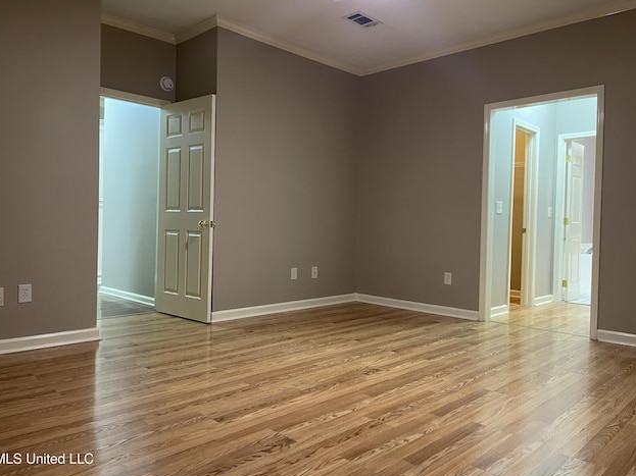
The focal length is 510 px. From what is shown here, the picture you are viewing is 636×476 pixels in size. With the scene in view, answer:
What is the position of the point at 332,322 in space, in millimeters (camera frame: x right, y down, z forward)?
(130, 770, 4627)

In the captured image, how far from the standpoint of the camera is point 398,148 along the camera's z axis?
5.48 m

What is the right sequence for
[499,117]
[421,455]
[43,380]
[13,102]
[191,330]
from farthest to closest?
[499,117]
[191,330]
[13,102]
[43,380]
[421,455]

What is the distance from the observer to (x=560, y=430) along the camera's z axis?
225 centimetres

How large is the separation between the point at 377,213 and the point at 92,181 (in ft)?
10.1

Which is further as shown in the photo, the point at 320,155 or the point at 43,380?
the point at 320,155

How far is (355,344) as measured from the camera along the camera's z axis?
383cm

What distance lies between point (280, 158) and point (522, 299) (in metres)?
3.20

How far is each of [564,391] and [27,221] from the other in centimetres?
345

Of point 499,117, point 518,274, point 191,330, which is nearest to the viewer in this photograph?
point 191,330

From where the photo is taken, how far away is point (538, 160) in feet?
19.0

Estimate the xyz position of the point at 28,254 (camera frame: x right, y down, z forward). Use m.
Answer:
(-1.92, 0.11, 3.38)

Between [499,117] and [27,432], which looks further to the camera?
[499,117]

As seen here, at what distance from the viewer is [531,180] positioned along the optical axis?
5.78 m

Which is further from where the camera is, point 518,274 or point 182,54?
point 518,274

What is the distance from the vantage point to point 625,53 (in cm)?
395

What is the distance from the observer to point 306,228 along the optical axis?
5.36 m

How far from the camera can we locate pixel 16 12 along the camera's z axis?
328 centimetres

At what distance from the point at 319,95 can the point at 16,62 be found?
9.55 ft

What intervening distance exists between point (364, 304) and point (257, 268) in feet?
4.73

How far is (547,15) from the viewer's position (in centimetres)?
417

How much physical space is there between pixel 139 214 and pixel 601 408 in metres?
4.69

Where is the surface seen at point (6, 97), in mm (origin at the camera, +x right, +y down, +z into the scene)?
(-1998, -904, 3269)
